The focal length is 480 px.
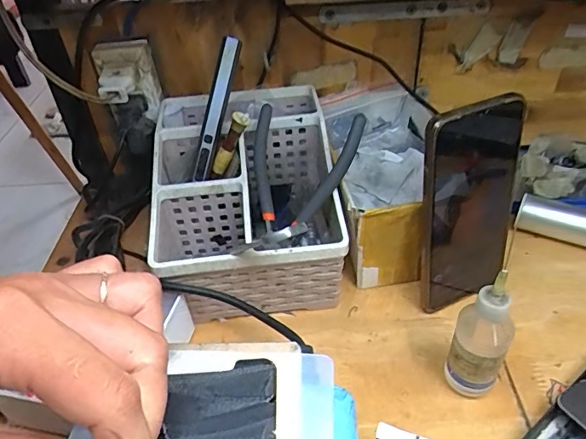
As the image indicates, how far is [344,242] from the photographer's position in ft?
1.170

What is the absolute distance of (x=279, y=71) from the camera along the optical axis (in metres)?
0.476

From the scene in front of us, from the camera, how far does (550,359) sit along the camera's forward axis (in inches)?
14.09

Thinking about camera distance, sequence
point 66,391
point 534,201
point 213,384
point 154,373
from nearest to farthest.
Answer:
point 66,391 → point 154,373 → point 213,384 → point 534,201

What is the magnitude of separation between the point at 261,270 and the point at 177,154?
156 millimetres

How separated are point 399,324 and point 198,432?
235mm

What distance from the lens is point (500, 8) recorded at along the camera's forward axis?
408mm

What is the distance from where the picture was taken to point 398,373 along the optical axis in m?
0.362

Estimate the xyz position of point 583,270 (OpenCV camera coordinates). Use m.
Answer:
(0.249, 0.044, 0.414)

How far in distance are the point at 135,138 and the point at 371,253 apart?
0.251 m

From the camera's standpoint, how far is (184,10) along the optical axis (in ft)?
1.443

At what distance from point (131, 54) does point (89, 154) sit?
0.501ft

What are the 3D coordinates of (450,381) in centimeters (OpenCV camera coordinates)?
(11.2, 11.6, 34.5)

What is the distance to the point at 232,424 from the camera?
19.5cm

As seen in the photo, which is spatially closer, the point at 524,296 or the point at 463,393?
the point at 463,393

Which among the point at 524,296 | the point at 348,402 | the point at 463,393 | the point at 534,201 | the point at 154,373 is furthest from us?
the point at 534,201

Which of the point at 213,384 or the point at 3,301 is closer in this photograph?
the point at 3,301

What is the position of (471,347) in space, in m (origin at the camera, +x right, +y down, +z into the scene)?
(0.115, 0.082, 0.310)

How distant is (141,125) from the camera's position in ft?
1.524

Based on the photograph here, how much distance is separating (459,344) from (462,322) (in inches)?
0.65

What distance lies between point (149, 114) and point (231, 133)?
0.349 feet

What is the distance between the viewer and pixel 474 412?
1.091 feet

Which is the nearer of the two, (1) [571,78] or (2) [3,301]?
(2) [3,301]
